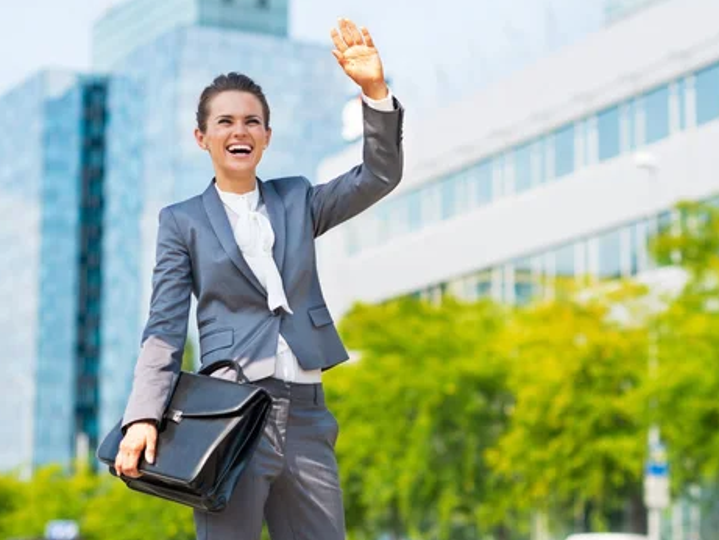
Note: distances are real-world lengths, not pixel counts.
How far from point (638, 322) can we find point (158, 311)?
94.0 ft

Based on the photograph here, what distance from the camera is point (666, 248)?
28.7 metres

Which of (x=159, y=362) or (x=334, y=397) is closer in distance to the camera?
(x=159, y=362)

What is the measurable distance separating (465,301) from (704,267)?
13.3 meters

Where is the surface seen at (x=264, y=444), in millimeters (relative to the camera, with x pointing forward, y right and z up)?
(4374, -239, -437)

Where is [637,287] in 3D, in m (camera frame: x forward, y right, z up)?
(30.90, 4.94, -0.32)

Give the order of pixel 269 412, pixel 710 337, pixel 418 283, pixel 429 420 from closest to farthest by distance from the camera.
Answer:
pixel 269 412 < pixel 710 337 < pixel 429 420 < pixel 418 283

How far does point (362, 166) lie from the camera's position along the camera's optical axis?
4633 millimetres

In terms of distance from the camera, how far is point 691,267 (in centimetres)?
2867

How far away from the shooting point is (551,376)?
104 ft

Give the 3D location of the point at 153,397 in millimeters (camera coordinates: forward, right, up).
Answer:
(4292, -507, -313)

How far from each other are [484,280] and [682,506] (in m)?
11.8

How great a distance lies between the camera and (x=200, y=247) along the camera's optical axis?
4564mm

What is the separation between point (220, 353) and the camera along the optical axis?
449cm

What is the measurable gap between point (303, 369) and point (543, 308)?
29.6 meters

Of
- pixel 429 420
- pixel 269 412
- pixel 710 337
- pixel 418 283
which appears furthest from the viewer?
pixel 418 283

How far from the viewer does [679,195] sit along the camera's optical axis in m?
38.9

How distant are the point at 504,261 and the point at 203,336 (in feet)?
140

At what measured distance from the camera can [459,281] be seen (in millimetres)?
49594

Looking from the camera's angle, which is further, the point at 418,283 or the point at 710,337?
the point at 418,283

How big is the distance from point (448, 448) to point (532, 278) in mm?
8743

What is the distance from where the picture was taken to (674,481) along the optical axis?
94.9 ft
